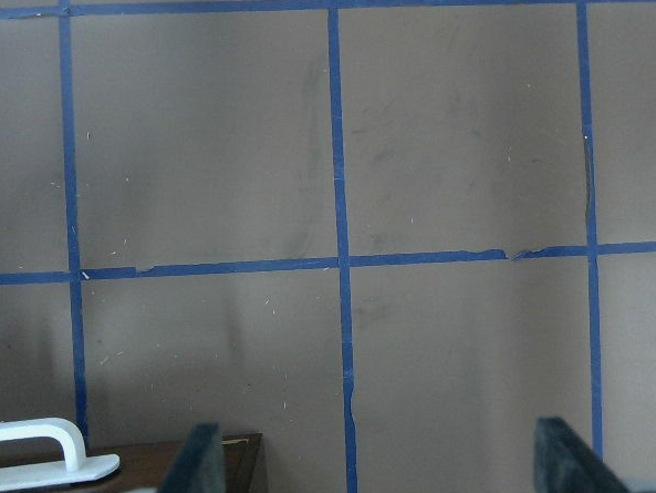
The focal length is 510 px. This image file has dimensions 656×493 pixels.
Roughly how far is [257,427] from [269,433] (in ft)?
0.042

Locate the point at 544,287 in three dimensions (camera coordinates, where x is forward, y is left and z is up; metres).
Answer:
(0.481, -0.204, -0.039)

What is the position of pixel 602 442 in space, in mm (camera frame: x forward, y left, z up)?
(487, -263, -188)

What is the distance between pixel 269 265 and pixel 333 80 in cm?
17.9

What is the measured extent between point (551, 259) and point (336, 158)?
22.3cm

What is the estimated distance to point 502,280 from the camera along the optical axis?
479mm

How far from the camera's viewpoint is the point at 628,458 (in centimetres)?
48.8

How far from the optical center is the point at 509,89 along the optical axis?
0.475m

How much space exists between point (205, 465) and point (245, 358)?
350mm

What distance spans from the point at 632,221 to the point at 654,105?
0.111 meters

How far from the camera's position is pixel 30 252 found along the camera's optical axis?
1.515 feet

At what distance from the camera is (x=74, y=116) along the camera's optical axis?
460 millimetres

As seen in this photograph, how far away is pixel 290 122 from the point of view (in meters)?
0.468

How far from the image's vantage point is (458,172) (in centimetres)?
47.5

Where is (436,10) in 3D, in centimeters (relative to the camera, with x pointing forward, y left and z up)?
(47.0, -10.0, 21.7)

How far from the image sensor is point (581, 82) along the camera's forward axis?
477 millimetres

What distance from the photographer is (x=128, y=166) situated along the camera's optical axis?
463 mm

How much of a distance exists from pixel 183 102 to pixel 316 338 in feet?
0.806
